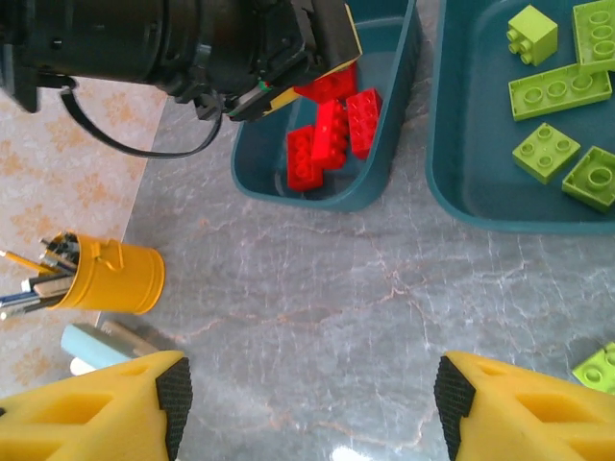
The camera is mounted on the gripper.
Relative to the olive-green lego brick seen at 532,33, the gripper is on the left.
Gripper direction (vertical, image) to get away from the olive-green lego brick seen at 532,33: down.
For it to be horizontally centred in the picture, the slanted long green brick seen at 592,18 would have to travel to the left.
